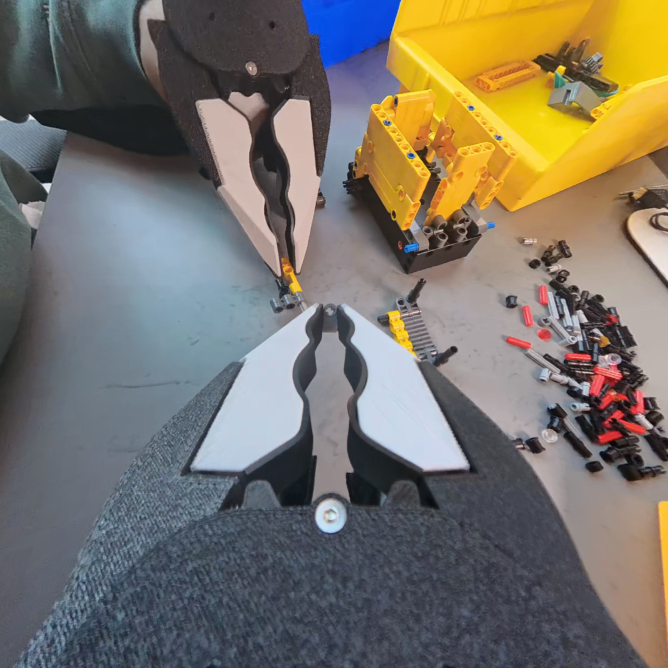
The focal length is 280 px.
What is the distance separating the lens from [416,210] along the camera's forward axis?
17.9cm

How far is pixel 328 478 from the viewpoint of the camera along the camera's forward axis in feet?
0.526

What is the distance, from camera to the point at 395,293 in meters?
0.213

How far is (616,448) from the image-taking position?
6.88 inches

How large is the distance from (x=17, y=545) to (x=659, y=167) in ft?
1.951

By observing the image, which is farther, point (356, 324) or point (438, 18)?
point (438, 18)

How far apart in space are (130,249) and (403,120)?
0.729 feet

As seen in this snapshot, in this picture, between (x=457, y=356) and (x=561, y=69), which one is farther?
(x=561, y=69)

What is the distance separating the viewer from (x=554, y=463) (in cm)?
17.2

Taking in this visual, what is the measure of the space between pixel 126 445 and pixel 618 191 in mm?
464

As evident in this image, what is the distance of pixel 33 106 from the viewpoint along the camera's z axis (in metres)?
0.233

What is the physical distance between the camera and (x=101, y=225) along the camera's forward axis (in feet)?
0.713

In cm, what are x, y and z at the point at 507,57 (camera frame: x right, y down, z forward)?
(20.7, -33.1, 33.5)

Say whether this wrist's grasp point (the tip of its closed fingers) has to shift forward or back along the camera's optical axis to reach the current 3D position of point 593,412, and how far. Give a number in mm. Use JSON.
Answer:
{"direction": "forward", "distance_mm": 30}

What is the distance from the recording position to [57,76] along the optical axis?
0.205 m

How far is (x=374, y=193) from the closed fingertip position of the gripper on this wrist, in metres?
0.130

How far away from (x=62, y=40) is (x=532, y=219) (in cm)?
37.5

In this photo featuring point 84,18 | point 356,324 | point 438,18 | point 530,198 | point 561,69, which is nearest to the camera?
point 356,324

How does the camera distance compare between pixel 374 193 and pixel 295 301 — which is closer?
pixel 295 301

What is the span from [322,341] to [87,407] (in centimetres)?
14.6

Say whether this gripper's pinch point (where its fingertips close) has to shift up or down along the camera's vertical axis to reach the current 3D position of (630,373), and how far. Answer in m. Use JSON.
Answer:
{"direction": "down", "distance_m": 0.042}

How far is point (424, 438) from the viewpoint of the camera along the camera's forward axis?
70mm

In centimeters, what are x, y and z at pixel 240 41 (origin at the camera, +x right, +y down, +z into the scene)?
(-4.8, -15.2, 14.5)

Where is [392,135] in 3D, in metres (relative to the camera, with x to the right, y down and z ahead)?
(0.036, -0.122, 0.172)

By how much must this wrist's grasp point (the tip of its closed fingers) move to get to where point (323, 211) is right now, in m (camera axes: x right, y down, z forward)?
(-0.009, -0.090, 0.087)

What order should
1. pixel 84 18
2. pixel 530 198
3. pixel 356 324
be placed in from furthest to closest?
pixel 530 198 → pixel 84 18 → pixel 356 324

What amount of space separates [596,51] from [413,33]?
263mm
